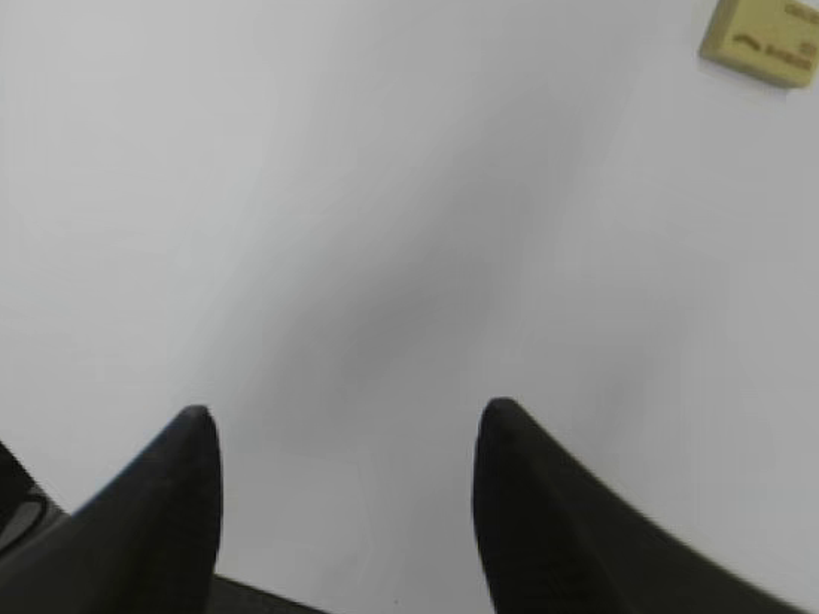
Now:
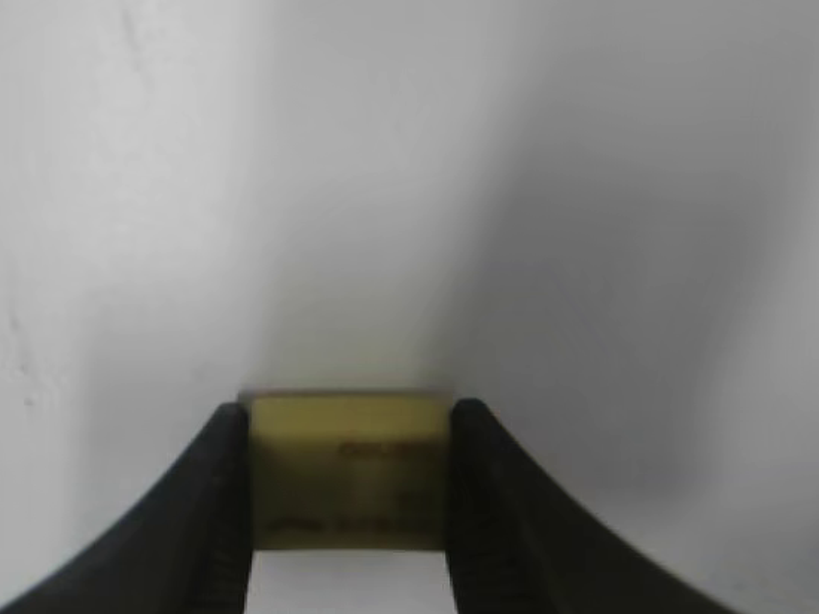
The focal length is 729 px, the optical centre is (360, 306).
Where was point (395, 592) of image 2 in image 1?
[718, 142]
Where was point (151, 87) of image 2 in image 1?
out of view
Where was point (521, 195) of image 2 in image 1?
out of view
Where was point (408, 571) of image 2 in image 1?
[731, 128]
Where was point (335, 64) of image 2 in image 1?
out of view
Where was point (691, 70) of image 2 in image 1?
out of view
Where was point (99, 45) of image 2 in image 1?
out of view
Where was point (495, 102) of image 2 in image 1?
out of view
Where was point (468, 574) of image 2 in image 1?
on the gripper
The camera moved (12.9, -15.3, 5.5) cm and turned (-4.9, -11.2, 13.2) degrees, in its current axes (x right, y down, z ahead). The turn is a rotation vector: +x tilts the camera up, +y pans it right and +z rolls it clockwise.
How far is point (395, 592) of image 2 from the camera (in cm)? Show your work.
In image 1: (718, 142)
Lens distortion: small
Corrected for the turn = (718, 142) rotated by (4.9, 11.2, -13.2) degrees = (865, -58)
Disparity in y = -58 - 592 = -650 px
Pixels from centre = -58 - 306 = -364 px
Depth = (focal length · move down - pixels from centre · move ahead) / disparity = (729 · (-15.3) - (-364) · 5.5) / (-650) = (-11153.7 - (-2002)) / (-650) = -9151.7 / (-650) = 14.1 cm
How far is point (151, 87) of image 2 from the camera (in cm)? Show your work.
In image 1: out of view, so can't triangulate
Estimated depth ≈ 10.6 cm
